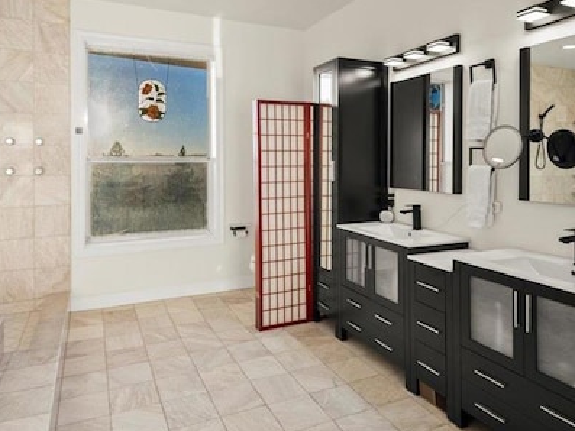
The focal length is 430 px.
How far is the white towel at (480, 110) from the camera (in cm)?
270.5
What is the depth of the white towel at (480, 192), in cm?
268.0
